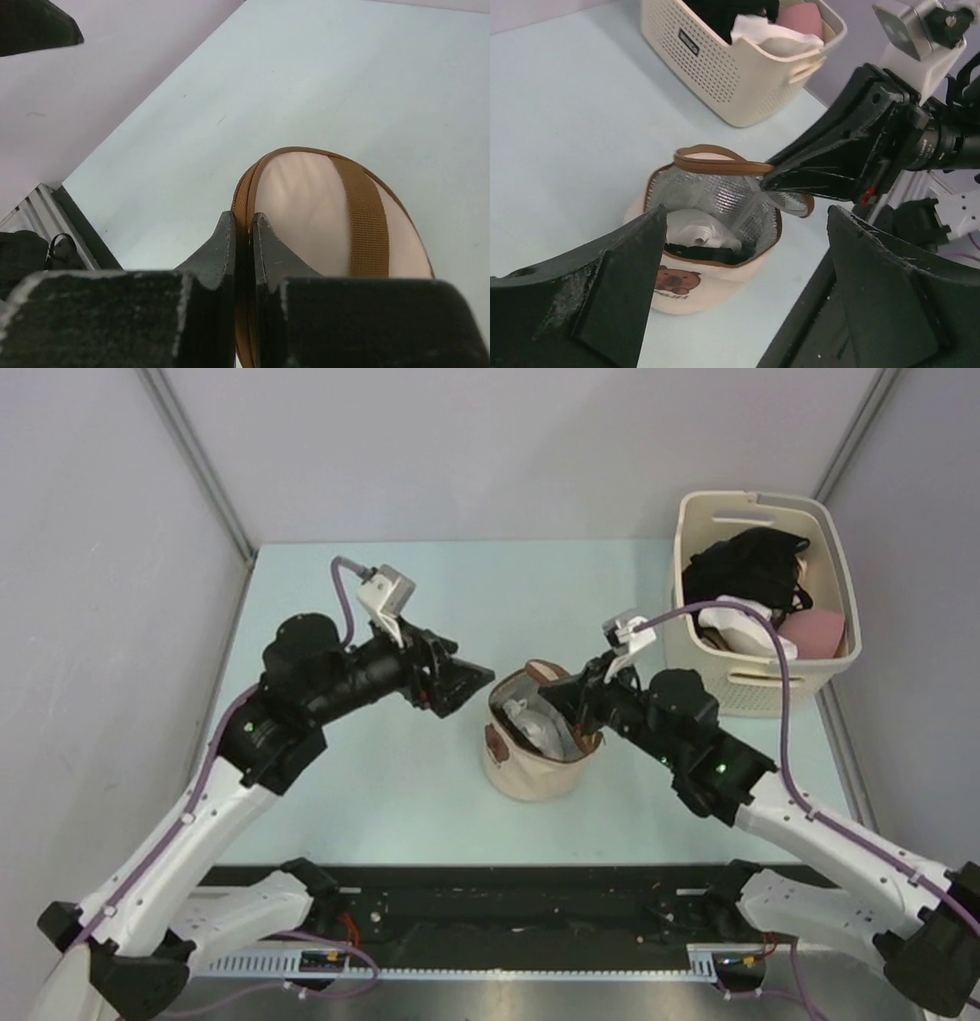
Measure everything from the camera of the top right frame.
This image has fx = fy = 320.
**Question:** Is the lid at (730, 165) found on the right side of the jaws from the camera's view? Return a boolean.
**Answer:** false

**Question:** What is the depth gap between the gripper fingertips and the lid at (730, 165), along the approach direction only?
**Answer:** 9.0 cm

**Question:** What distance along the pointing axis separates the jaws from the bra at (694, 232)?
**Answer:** 9.4 cm

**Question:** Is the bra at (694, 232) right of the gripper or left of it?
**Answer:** left

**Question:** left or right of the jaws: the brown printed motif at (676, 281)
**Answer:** left

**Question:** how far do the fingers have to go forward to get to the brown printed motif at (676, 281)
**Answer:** 5.4 cm

